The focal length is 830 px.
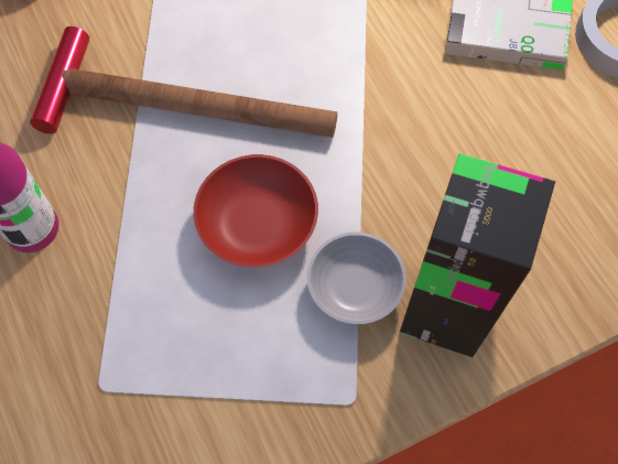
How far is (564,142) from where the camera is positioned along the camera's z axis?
2.644 feet

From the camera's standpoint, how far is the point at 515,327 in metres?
0.729

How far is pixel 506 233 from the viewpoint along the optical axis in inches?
21.41

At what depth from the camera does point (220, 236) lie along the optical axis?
75.5 centimetres

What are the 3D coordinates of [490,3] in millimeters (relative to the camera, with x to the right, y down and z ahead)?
(180, -226, 849)

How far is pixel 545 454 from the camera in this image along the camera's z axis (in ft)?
4.997

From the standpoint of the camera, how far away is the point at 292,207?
0.768 meters

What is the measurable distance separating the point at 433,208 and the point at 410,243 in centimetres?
4.1

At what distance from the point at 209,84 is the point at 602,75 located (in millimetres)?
385

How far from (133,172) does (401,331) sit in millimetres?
295

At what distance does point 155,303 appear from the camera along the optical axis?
73.6 centimetres

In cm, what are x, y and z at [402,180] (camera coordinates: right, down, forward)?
(8.8, -4.8, 79.0)

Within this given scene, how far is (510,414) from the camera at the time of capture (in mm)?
1553

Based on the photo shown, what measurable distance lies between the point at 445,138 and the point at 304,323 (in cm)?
23.1

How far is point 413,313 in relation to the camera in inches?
26.49

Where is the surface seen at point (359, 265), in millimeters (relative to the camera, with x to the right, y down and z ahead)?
(45, 30, 747)
